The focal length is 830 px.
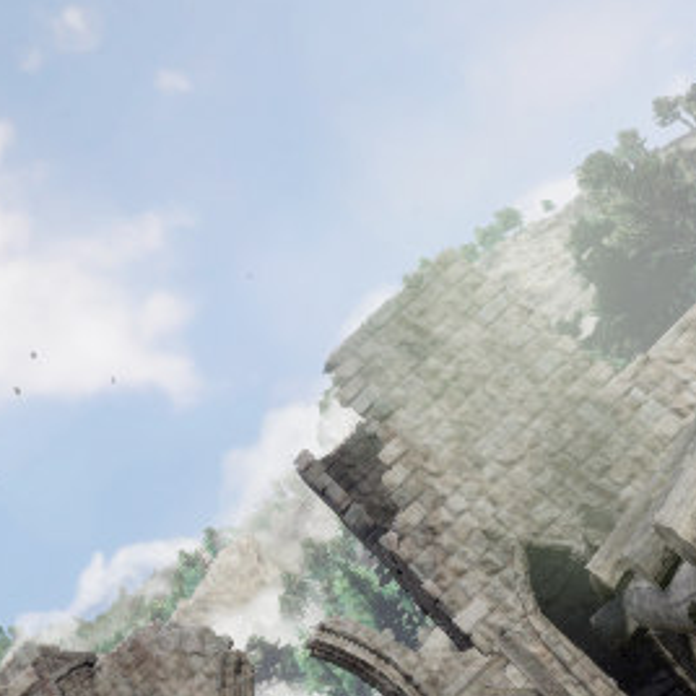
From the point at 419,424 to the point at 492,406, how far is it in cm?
158

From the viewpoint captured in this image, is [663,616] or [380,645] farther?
[380,645]

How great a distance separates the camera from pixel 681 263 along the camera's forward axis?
2181 inches

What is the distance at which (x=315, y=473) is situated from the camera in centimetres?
2286

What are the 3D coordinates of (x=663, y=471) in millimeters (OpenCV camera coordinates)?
(3559, 1393, 10790)

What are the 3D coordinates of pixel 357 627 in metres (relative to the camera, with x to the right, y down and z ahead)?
(0.01, 5.54, 17.50)

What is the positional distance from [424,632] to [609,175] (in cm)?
3233

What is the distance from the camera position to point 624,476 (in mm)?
18115

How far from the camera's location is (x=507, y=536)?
17.9 m

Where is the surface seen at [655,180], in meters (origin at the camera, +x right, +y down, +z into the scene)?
(17.62, -10.18, 52.94)

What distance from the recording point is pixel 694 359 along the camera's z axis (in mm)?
20066

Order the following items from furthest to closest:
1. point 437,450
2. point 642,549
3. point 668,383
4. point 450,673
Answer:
1. point 668,383
2. point 437,450
3. point 450,673
4. point 642,549

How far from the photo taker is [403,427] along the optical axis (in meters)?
19.0

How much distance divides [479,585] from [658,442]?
15.1ft

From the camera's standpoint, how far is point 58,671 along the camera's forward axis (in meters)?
17.3

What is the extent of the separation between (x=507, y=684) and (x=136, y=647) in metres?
7.41

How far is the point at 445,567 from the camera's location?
17.7 m

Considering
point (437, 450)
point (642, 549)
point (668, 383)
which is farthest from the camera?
point (668, 383)

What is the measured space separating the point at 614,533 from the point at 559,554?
7.46 meters

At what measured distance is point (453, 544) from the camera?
58.8 feet

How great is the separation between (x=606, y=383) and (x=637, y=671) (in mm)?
7622

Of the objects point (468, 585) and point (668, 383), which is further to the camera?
point (668, 383)

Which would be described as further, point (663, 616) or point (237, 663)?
point (237, 663)
